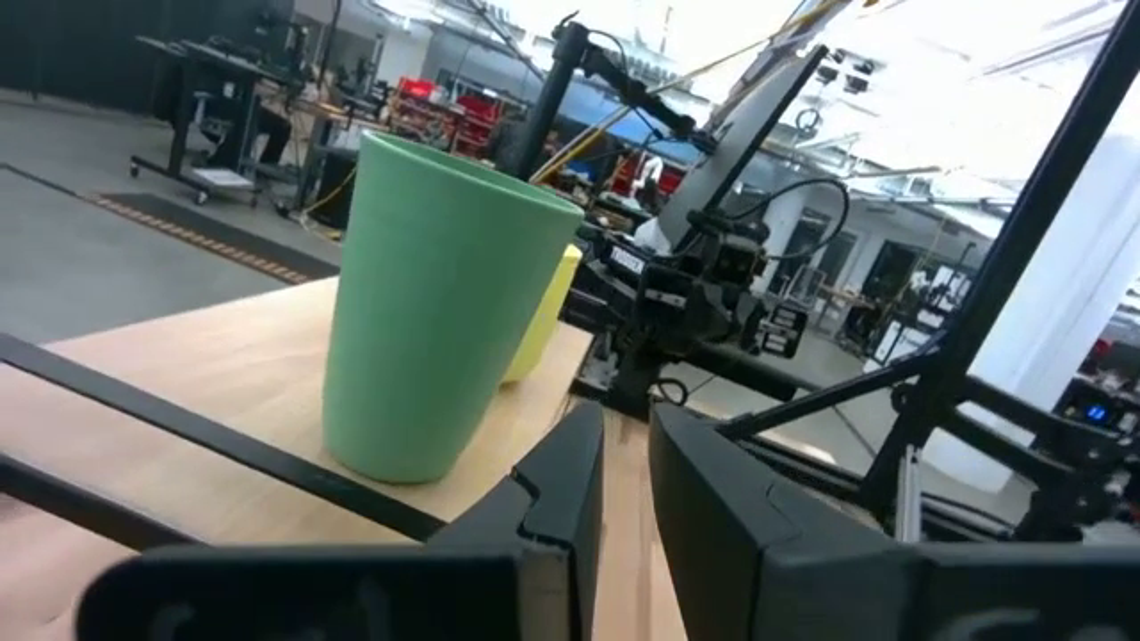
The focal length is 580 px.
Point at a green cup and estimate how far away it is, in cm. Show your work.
Pixel: (446, 305)
Edge pixels: (337, 288), (514, 354)
Apparent size = √((514 − 337)² + (354 − 288)²) = 189 px
Real size ≈ 6.9 cm
Depth = focal length × real size ÷ apparent size = 580 × 6.9 ÷ 189 = 21.2 cm
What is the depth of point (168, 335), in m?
0.268
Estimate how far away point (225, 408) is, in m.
0.234
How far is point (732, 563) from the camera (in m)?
0.065
